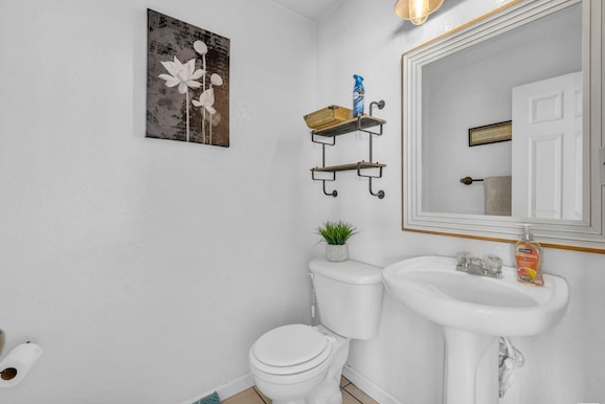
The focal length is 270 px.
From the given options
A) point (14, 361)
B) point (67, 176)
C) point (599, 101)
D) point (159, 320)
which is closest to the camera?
point (599, 101)

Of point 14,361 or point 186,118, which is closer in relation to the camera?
point 14,361

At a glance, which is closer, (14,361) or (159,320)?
(14,361)

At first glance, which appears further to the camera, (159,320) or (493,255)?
(159,320)

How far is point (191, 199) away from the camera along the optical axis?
1.39m

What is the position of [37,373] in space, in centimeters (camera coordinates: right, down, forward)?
(-104, 67, 107)

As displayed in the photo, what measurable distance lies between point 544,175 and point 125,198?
5.48 ft

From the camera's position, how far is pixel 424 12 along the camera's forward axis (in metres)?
1.09

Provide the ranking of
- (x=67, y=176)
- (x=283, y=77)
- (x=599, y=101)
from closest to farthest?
(x=599, y=101) < (x=67, y=176) < (x=283, y=77)

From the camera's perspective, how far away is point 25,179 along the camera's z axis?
3.41ft

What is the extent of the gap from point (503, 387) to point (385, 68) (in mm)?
1461

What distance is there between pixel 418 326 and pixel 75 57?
1922 mm

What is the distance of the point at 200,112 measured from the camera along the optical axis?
4.52 feet

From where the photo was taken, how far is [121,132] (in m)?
1.21

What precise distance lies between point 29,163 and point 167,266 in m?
0.67

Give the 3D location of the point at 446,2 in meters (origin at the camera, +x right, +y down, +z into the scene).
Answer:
(0.62, -0.86, 1.13)

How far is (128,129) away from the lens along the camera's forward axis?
122 cm

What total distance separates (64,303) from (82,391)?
15.4 inches

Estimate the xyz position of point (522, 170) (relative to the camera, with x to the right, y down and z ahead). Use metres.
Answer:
(0.80, -0.12, 0.96)

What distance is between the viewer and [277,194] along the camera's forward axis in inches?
65.8

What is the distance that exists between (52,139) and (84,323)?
775 mm

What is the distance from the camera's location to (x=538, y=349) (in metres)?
0.93

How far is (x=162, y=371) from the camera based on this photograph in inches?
52.7
